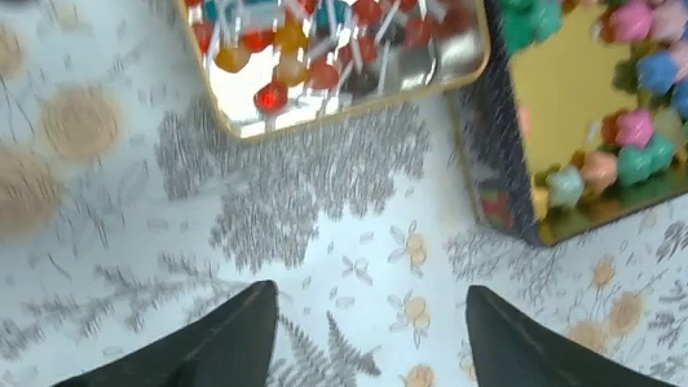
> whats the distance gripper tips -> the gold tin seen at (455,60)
0.137 metres
